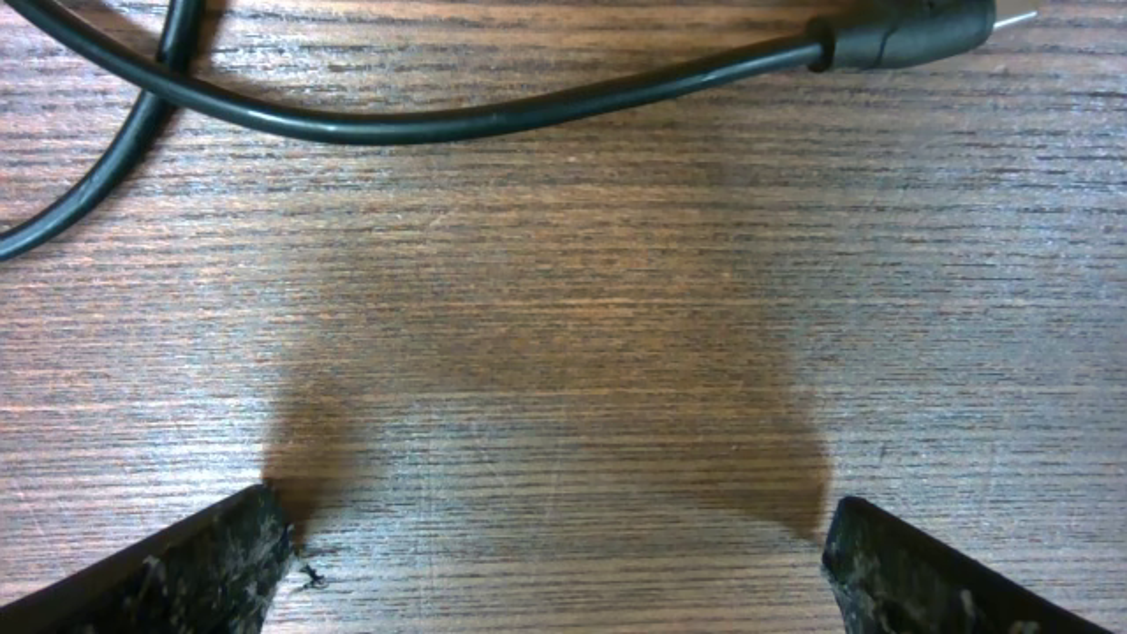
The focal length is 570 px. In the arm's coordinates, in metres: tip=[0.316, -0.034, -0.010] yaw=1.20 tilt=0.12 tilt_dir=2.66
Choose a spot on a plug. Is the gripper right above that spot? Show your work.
Plug: at (890, 34)
Where the gripper would land: (558, 506)
Offset right in the picture: about 0.040 m
Offset up in the picture: about 0.074 m
Picture right, in the arm's axes = (cos(yaw), sin(yaw)) = (cos(1.20), sin(1.20)) = (0.362, 0.932)
Picture up, in the arm's axes = (-sin(yaw), cos(yaw)) = (-0.932, 0.362)
Move = offset right * picture right + offset up * picture up = 0.040 * (0.362, 0.932) + 0.074 * (-0.932, 0.362) = (-0.054, 0.064) m
Target = tip + move = (0.316, -0.034) + (-0.054, 0.064) = (0.262, 0.030) m
Distance to move = sqrt((-0.054)^2 + 0.064^2) = 0.084 m
Lined up (within 0.02 m)? 0.084 >= 0.02, so no
